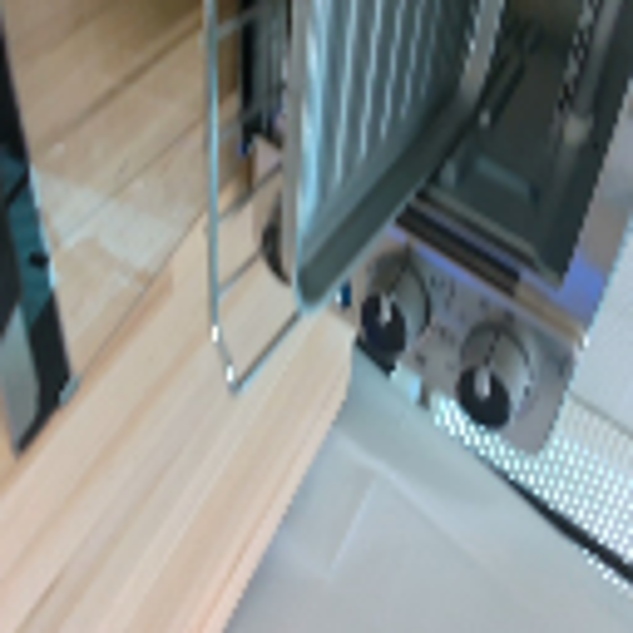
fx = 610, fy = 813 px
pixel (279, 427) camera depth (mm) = 593
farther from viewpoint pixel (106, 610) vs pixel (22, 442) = pixel (106, 610)
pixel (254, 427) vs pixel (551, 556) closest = pixel (254, 427)
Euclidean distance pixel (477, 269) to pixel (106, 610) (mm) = 291
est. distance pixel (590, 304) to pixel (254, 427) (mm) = 319
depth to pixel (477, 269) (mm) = 309
